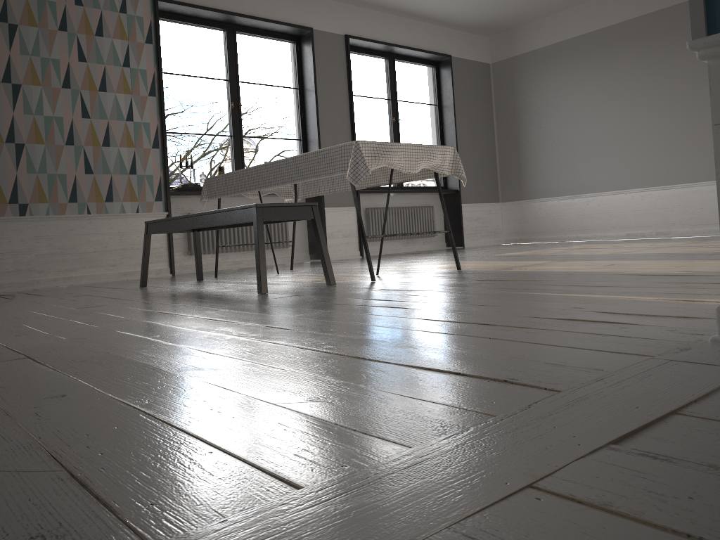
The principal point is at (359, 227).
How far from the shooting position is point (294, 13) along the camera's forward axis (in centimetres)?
688

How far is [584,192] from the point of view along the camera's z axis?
26.2 ft

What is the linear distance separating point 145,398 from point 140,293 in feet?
9.31

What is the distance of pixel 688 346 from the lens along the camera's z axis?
1.19 meters

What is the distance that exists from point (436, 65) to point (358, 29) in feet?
5.18

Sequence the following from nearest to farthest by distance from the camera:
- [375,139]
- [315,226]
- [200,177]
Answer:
[315,226], [200,177], [375,139]

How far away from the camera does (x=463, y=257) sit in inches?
219

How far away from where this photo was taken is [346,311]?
215cm

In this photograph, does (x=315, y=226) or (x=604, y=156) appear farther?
(x=604, y=156)

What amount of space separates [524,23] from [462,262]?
5.04 m

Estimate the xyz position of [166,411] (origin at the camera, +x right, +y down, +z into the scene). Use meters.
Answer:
(-0.30, 0.29, 0.98)

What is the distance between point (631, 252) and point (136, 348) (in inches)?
154

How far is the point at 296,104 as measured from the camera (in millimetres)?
7137

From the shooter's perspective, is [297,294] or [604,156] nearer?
[297,294]

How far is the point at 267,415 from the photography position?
0.92m

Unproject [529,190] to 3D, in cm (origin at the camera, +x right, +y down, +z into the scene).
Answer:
(234, -52, 863)

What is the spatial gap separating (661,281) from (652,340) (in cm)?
127

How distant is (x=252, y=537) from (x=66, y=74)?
5.59 metres

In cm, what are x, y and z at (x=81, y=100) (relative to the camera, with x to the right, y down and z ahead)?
(-241, -110, 540)

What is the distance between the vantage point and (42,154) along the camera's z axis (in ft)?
17.0

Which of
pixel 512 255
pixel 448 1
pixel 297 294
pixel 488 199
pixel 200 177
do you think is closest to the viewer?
pixel 297 294

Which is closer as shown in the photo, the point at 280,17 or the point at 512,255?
the point at 512,255

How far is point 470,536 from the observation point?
1.71 ft
